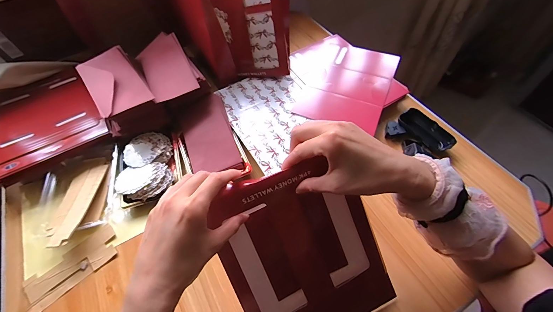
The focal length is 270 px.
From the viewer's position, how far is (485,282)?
359 mm

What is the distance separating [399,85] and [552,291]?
444 millimetres

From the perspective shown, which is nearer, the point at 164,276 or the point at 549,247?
the point at 164,276

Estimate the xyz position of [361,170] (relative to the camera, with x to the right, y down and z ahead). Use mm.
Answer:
(89, 15, 283)

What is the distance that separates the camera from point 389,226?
459 millimetres

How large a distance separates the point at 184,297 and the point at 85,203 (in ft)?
0.80

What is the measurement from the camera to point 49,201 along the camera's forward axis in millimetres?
515

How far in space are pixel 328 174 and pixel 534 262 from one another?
286 mm

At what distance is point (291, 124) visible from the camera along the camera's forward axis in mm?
552

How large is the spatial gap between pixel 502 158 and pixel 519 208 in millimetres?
1603

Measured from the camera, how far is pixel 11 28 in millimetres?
595

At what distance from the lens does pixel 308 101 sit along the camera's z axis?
58.3 cm

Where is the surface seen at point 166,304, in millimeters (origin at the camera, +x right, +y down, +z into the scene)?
(-100, 134, 249)

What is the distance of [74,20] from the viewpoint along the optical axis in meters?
0.59

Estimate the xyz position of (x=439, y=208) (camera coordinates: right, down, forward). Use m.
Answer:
(0.173, 0.056, 0.288)

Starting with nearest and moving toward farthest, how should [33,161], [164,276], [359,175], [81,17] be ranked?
[164,276] → [359,175] → [33,161] → [81,17]

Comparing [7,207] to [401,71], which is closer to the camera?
[7,207]

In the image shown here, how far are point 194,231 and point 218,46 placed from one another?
0.42m

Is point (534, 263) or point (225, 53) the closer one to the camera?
point (534, 263)

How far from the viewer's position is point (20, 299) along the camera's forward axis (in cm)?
42.5

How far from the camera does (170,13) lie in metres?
0.67

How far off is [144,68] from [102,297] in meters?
0.45

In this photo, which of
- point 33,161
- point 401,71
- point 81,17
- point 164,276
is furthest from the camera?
point 401,71
